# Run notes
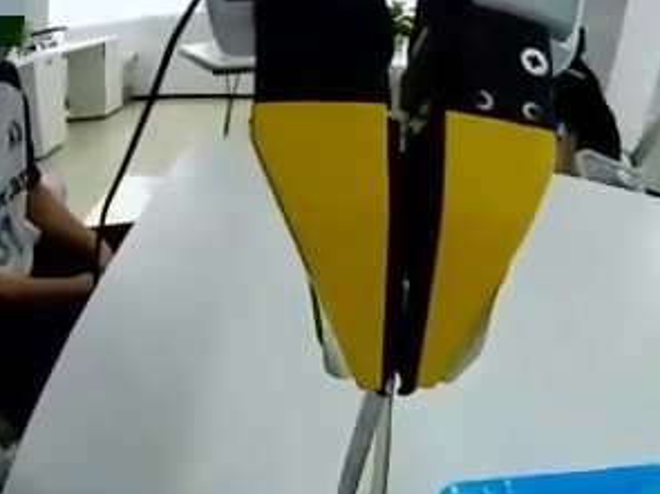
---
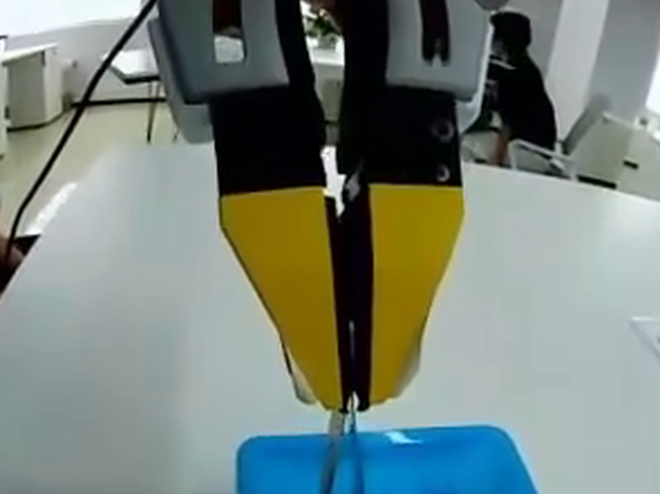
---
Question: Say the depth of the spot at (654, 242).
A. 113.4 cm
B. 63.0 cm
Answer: B

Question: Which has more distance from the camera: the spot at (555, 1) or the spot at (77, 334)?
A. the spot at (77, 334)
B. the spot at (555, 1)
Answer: B

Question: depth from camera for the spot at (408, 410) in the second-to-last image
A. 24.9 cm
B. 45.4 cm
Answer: A

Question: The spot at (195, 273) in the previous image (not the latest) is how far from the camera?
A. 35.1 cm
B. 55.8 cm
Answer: A

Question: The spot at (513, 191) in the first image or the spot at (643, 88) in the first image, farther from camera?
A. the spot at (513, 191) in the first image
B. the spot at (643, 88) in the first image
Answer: B

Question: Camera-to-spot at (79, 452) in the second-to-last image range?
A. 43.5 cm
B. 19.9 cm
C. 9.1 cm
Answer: B

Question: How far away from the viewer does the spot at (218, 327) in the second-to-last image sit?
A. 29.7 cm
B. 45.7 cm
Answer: A

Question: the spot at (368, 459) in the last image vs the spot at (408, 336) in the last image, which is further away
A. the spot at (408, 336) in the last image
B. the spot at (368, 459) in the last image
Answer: B

